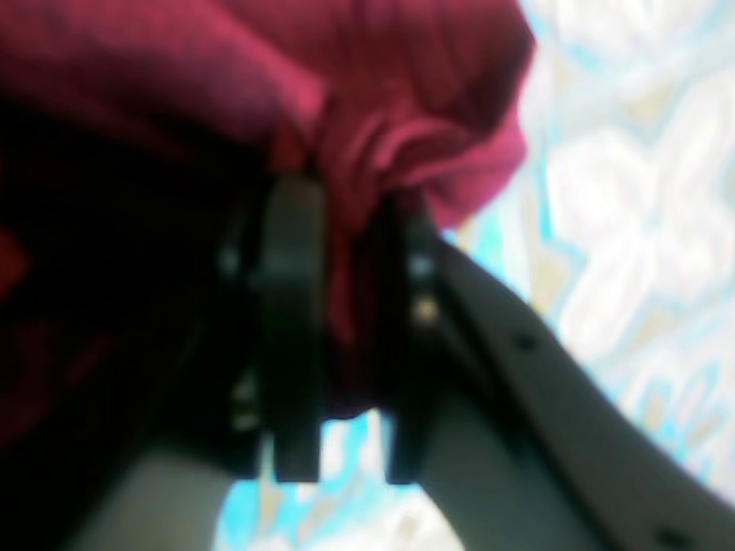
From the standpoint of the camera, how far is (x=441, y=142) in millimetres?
123

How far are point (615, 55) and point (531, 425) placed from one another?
0.124 meters

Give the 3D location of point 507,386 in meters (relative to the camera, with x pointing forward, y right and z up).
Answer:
(0.074, 0.014, -0.011)

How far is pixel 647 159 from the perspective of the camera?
18.3 centimetres

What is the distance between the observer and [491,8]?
12.7 centimetres

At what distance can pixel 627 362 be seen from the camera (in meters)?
0.210

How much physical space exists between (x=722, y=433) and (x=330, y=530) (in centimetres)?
14.6

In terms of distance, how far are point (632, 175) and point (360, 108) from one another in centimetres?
9.3

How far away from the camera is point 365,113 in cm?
11.8

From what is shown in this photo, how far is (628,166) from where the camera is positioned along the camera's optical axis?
0.181 m

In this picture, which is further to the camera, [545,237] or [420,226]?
[545,237]

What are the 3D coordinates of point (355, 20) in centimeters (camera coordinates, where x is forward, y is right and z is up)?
(11.7, -0.2, 4.2)

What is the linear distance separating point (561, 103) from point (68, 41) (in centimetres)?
10.7

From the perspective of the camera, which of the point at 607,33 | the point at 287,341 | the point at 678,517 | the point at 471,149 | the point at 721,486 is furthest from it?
the point at 721,486

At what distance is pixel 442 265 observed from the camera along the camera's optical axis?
0.309 ft

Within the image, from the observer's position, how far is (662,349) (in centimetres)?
21.5

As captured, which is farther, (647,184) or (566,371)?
(647,184)

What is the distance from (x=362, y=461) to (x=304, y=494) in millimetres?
16

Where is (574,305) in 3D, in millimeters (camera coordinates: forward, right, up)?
(190, 54, -8)

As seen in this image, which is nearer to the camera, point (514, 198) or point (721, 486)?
point (514, 198)

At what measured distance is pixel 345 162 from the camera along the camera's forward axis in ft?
0.376

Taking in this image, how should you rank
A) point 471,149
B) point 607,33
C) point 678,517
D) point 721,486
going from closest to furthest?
point 678,517, point 471,149, point 607,33, point 721,486
